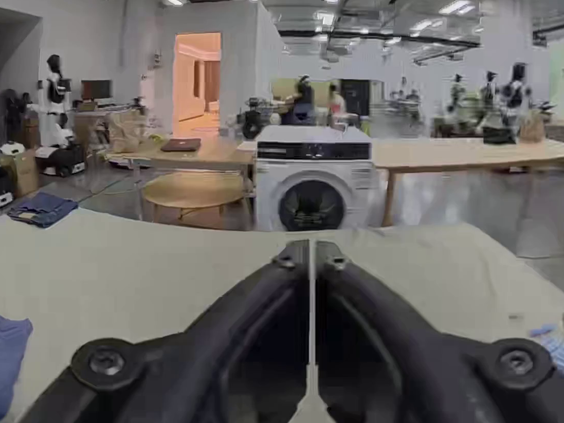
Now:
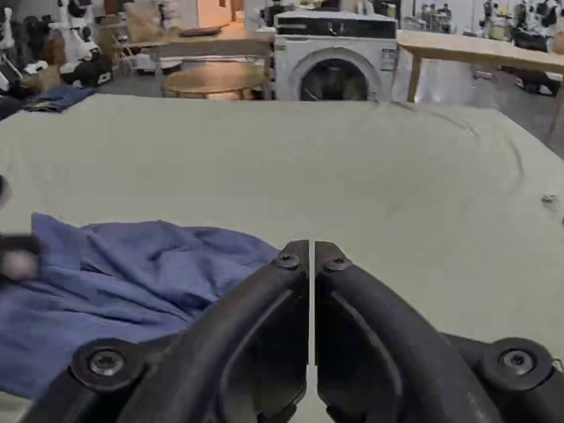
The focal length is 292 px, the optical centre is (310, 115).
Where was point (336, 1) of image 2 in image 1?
[309, 100]
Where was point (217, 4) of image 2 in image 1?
[191, 94]
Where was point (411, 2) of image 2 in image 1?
[379, 89]
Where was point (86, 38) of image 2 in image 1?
[62, 125]
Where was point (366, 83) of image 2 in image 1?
[343, 202]
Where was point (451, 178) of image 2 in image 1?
[428, 311]
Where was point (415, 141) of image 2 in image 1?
[394, 275]
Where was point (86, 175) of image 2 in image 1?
[90, 314]
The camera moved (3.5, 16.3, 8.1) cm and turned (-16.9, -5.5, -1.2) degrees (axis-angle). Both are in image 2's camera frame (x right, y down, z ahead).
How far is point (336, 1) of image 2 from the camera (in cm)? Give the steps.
Same point in image 1: (309, 100)
Lens distortion: too large to triangulate
Estimated depth ≈ 582.4 cm
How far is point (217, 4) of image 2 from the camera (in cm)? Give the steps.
Same point in image 1: (191, 94)
Lens distortion: too large to triangulate
Estimated depth ≈ 641.9 cm
